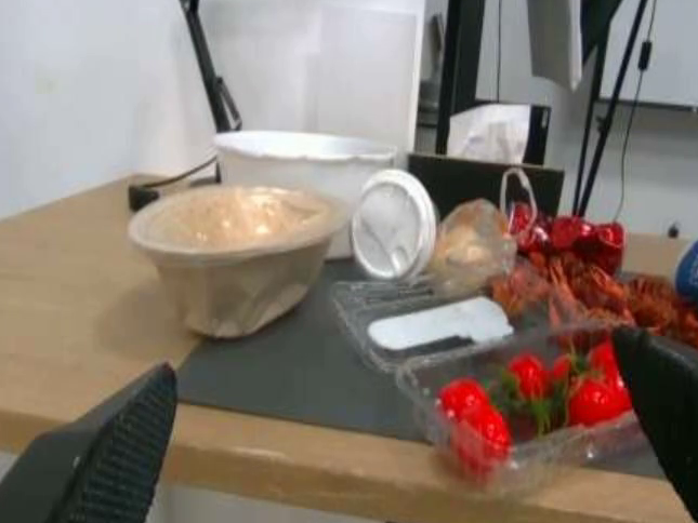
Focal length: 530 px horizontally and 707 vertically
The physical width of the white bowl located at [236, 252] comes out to 11.7 cm.
